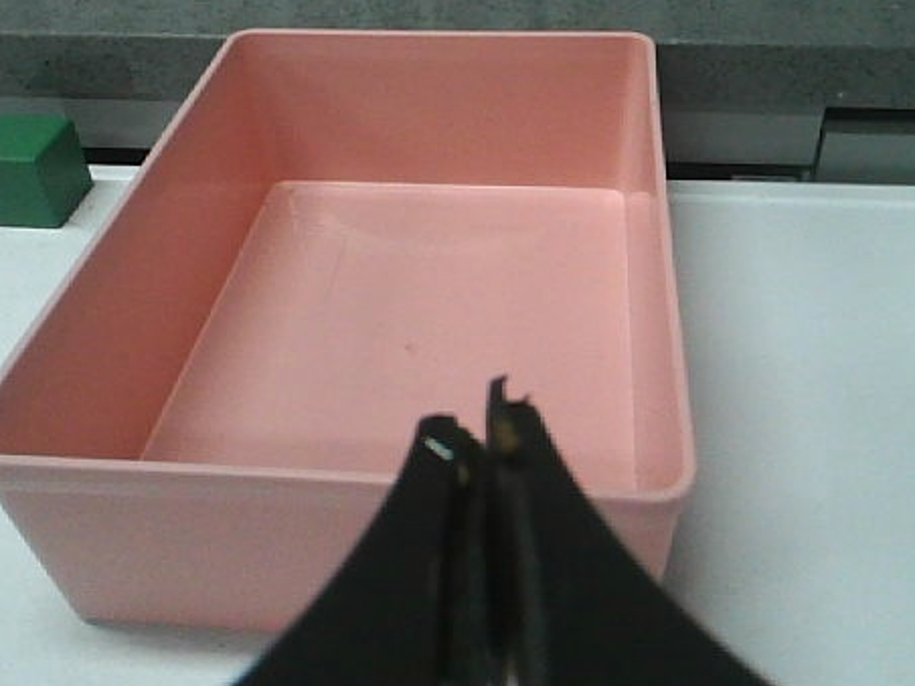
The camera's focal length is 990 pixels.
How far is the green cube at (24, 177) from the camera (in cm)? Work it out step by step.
Real size ~ 6.6 cm
Opposite edges: (24, 116), (24, 225)
Size in pixels = 225 - 116 = 109 px
Distance = focal length * real size / size in pixels = 990 * 6.6 / 109 = 59.9 cm
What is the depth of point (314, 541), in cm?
33.3
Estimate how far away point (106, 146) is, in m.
0.656
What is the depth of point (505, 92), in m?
0.568
